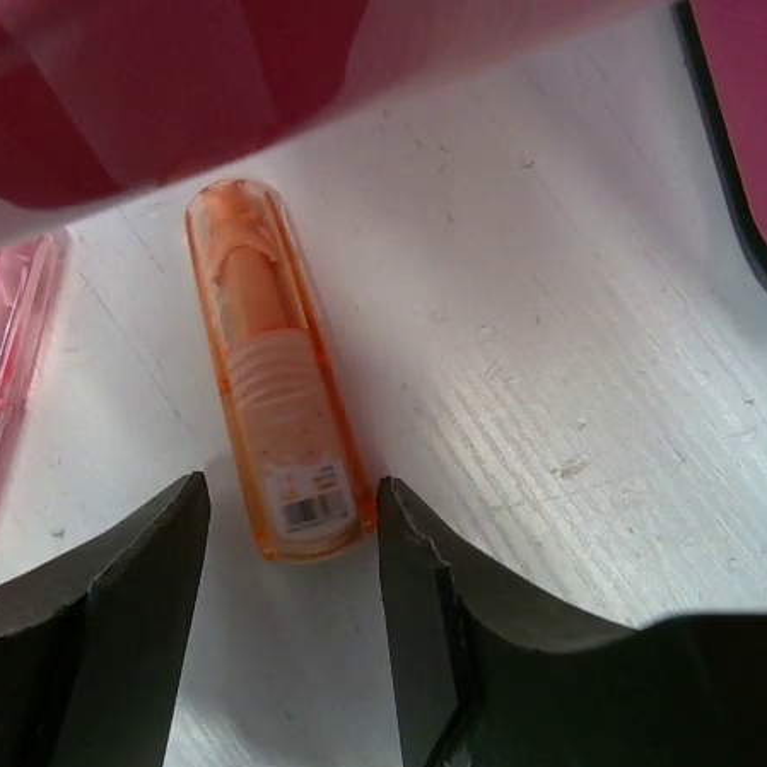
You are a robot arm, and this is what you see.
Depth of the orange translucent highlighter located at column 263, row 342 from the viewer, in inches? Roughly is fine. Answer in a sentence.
The range from the camera to the orange translucent highlighter located at column 263, row 342 is 6 in.
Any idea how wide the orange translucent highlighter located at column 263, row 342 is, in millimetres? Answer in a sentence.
From the image, the width of the orange translucent highlighter located at column 263, row 342 is estimated at 25 mm.
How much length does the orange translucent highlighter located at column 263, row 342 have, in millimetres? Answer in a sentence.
The maximum extent of the orange translucent highlighter located at column 263, row 342 is roughly 85 mm.
